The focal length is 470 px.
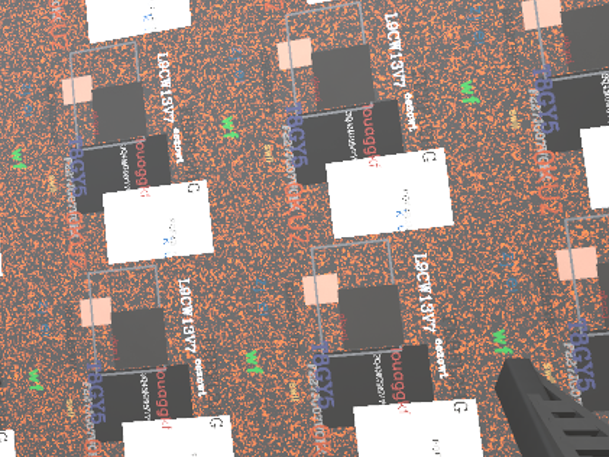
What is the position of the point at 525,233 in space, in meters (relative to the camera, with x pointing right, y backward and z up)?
(0.143, -0.300, -0.003)

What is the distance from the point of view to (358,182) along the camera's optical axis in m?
0.317

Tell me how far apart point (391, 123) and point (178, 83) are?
0.508 feet

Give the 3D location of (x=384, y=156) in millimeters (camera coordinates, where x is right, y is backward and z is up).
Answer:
(54, -315, 48)

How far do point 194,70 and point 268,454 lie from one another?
10.79 inches

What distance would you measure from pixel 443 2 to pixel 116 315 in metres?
0.315

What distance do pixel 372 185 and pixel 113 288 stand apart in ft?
0.652

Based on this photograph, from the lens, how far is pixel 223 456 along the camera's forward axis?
1.053 ft

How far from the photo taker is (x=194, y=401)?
326 millimetres

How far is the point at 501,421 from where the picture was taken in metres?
0.297

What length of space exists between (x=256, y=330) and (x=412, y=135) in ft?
0.558

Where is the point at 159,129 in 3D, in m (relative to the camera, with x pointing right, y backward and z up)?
(-0.104, -0.339, 0.072)

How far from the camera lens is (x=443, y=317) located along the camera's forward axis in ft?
1.000

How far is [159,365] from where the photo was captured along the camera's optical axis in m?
0.330

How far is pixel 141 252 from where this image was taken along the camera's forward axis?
336 millimetres

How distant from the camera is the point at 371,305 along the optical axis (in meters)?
0.312

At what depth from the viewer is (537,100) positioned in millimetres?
303
